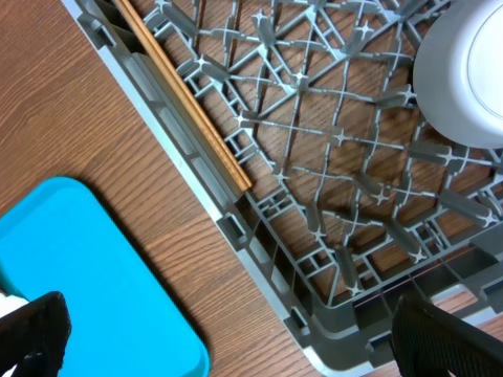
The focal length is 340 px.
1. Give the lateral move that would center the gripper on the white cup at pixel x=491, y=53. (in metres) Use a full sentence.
Centering the tool tip on the white cup at pixel x=491, y=53 calls for a sideways translation of 0.161 m right.
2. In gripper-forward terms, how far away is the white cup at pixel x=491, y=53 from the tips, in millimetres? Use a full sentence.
Depth-wise, along the approach, the white cup at pixel x=491, y=53 lies in front of the fingers by 153 mm.
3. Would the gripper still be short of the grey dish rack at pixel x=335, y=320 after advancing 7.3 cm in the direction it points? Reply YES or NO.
YES.
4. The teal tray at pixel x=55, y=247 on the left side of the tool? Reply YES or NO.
YES.
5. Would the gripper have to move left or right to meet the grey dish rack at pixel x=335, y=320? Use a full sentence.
With the gripper as reference, the grey dish rack at pixel x=335, y=320 sits to the right.
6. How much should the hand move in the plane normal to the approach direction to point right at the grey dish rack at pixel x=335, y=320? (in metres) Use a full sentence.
To line the gripper up with the grey dish rack at pixel x=335, y=320 in its own frame, it should move 0.100 m right and 0.180 m down.
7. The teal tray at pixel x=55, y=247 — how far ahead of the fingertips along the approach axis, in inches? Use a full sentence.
Counting only the direction the gripper points, the teal tray at pixel x=55, y=247 is ahead of the jaw tips by 10.9 in.
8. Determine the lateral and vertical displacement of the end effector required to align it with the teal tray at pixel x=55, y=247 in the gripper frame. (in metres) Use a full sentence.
To center the teal tray at pixel x=55, y=247 on the tool axis, the gripper moves 0.219 m left and 0.171 m down.
